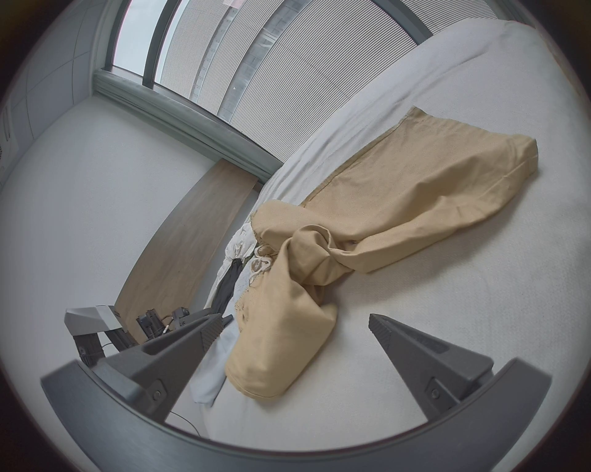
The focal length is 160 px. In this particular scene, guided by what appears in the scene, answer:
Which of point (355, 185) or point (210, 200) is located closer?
point (355, 185)

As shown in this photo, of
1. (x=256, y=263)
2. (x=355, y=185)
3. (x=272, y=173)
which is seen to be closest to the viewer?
(x=355, y=185)

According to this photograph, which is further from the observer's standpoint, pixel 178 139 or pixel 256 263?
pixel 178 139

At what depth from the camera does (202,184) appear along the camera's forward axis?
3.569 ft

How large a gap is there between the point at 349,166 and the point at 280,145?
3.667 feet

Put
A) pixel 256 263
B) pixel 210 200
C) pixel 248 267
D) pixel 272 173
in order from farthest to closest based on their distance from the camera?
pixel 272 173 → pixel 210 200 → pixel 248 267 → pixel 256 263

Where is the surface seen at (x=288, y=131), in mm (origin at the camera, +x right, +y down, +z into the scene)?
(-49, -813, 1098)

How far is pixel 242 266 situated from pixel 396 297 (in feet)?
1.535

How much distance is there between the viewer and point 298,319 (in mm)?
126

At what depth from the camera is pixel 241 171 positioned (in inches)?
52.47

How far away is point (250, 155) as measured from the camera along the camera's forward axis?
1.194 m

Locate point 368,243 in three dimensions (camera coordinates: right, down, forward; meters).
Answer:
(0.064, 0.005, 0.130)

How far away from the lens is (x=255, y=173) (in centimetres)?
134.6

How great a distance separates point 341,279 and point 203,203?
3.774 feet

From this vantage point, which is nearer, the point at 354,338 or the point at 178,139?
the point at 354,338

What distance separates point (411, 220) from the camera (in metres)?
0.114

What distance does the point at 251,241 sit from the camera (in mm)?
514

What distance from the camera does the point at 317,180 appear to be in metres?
0.397

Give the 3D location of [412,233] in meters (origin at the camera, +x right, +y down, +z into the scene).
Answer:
(0.091, -0.003, 0.106)

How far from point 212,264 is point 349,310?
974 millimetres

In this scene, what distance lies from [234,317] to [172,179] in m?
1.200

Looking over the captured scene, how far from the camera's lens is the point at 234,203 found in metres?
1.177

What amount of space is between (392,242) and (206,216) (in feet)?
3.759
